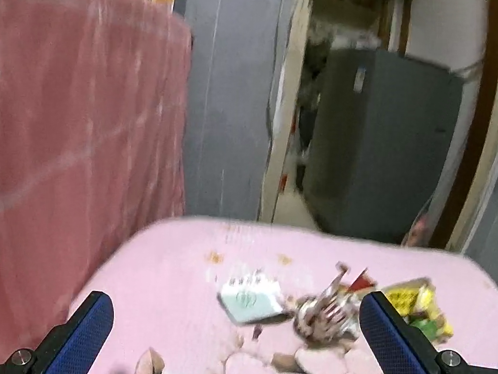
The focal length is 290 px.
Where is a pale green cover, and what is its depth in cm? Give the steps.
Location: (251, 300)
Edges: (246, 273), (257, 323)
Apparent size = √((257 - 246)² + (323 - 273)²) = 51 px
Actual size ≈ 3.7 cm
Distance from the camera = focal length · actual size / apparent size = 290 · 3.7 / 51 = 21.0 cm
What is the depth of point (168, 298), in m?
0.20
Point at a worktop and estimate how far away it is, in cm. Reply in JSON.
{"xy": [184, 271], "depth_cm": 23.4}
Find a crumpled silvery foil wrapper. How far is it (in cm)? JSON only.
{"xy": [321, 314], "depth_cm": 17.4}
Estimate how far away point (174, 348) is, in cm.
16.3
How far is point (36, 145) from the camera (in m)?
0.14
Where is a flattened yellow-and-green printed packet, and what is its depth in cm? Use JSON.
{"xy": [421, 304], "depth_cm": 17.5}
